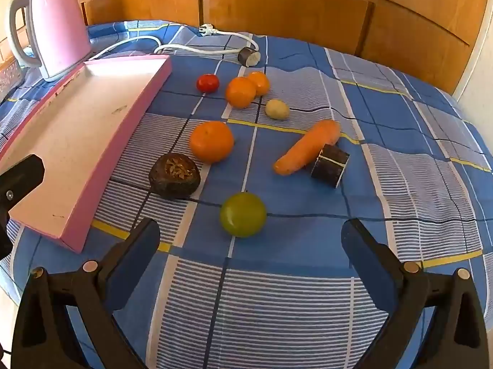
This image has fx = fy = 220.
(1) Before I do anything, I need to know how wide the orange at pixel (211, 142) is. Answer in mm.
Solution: My estimate is 39 mm.
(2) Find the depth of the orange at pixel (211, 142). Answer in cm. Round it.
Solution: The depth is 19 cm.
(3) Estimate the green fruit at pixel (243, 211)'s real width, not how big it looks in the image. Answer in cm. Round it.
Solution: I'd put it at 3 cm.
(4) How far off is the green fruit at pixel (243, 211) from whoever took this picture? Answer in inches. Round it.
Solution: About 6 in.
